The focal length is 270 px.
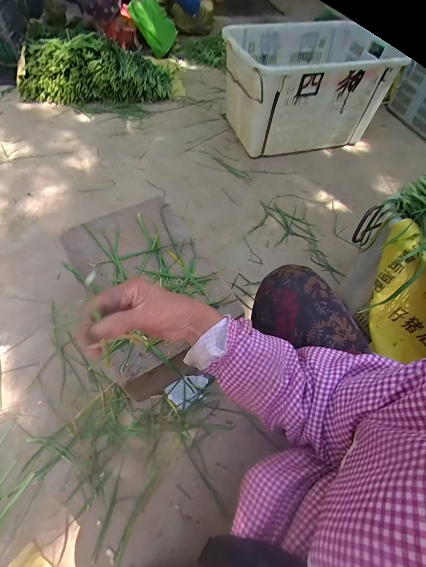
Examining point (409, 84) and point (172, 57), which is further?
point (172, 57)

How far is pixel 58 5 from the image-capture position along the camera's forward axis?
168.5 centimetres

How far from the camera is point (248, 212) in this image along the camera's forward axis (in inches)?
42.88

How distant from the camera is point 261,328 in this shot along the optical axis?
0.43 m

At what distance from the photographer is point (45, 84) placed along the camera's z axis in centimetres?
129.5

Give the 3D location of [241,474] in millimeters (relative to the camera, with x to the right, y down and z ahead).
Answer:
(65, 433, 612)

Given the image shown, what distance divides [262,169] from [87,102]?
961mm

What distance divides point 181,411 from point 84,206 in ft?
2.74

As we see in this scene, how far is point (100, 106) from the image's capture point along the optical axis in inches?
54.95

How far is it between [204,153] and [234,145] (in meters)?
0.14

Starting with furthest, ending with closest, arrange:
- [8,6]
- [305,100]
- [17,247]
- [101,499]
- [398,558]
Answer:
[8,6] → [305,100] → [17,247] → [101,499] → [398,558]

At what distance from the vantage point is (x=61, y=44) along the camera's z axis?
1.21 meters

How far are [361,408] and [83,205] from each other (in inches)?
43.47

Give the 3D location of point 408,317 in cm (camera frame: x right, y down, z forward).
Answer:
(43.5, 7.5, 60.5)

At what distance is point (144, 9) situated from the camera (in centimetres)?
139.8

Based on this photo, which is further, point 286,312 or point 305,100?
point 305,100

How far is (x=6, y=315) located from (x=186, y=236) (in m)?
0.57

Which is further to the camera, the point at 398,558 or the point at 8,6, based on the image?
the point at 8,6

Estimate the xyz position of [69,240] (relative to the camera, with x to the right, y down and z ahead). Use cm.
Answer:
(-35.6, -10.7, 67.3)

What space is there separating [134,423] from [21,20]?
191.5 cm

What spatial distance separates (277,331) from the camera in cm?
39.9

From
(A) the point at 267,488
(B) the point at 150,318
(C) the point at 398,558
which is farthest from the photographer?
(A) the point at 267,488

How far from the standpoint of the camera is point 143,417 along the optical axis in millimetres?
670
